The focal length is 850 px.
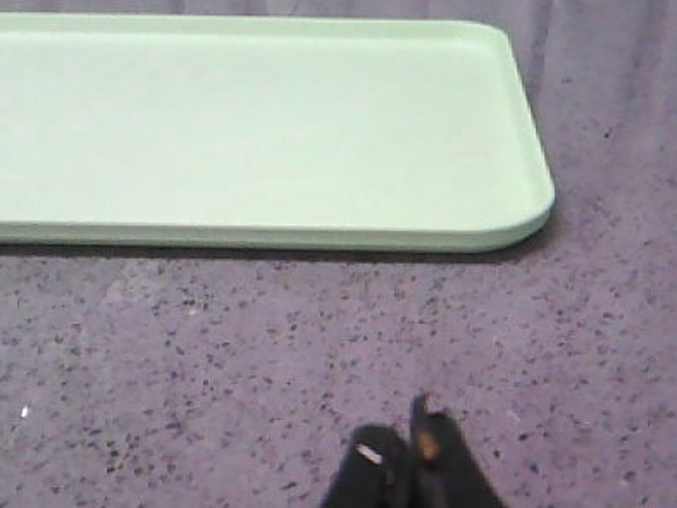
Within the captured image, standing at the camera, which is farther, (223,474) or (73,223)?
(73,223)

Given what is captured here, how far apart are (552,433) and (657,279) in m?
0.091

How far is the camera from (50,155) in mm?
377

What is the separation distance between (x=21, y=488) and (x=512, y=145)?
25.2cm

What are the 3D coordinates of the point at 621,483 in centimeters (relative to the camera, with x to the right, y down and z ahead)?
(7.0, 5.7, 20.7)

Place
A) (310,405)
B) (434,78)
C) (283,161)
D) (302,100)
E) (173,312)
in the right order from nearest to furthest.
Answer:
(310,405) < (173,312) < (283,161) < (302,100) < (434,78)

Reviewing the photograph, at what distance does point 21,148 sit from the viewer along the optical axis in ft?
1.257

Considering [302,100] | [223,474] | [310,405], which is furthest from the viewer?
[302,100]

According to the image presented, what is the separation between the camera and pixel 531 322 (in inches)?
10.50

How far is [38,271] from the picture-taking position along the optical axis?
0.303 meters

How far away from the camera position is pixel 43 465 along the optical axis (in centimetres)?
22.0

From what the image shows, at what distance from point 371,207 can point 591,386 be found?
4.88 inches

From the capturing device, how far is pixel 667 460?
0.213 metres

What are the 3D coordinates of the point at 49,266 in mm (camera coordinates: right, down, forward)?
(-101, 4, 306)

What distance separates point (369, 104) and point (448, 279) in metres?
0.167

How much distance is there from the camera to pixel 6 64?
491 mm

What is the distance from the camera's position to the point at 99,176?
0.358 metres

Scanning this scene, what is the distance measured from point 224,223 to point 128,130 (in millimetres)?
125

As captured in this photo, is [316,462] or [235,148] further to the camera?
[235,148]

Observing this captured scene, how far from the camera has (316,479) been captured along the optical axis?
0.696 feet

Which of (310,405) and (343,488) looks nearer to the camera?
(343,488)

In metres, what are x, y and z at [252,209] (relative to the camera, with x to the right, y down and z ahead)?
(-0.033, -0.017, 0.331)

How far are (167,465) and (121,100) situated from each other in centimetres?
26.1
